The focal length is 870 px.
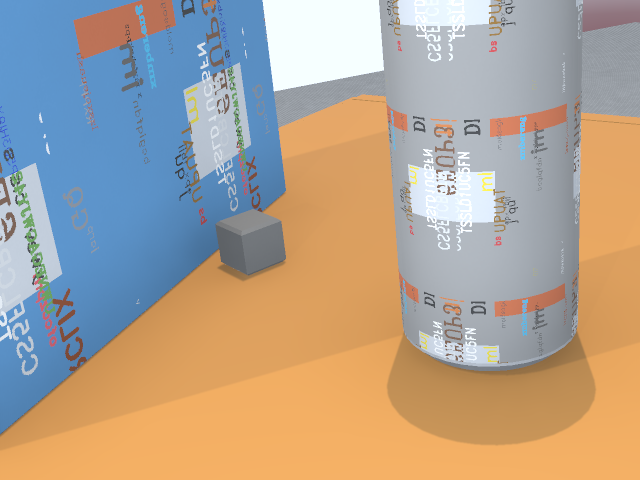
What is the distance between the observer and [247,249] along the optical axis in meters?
0.323

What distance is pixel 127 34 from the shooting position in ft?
0.946

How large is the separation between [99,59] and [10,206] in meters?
0.060

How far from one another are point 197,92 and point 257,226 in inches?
2.24

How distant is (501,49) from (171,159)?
147mm

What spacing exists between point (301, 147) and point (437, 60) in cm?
26.5

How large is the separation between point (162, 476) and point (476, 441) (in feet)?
0.264

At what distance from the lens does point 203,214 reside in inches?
13.44

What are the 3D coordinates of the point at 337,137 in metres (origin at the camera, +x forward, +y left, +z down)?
(0.488, -0.010, -0.058)

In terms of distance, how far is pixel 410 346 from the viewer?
26.8 centimetres

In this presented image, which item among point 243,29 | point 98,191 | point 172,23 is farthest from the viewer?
point 243,29

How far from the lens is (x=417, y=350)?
10.44 inches

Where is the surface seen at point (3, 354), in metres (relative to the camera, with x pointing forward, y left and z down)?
(0.244, 0.089, 0.032)

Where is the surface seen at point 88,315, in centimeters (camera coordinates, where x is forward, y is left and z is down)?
(27.8, 7.4, 2.4)

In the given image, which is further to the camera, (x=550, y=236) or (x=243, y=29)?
(x=243, y=29)

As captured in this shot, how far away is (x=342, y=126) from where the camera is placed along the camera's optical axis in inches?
20.01

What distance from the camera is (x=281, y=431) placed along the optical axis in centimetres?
23.3

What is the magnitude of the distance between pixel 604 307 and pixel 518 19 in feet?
0.365

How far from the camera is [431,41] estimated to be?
21.4 cm

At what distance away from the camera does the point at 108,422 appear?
24.6 cm

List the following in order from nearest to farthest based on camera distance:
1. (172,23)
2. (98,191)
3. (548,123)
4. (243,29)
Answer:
1. (548,123)
2. (98,191)
3. (172,23)
4. (243,29)
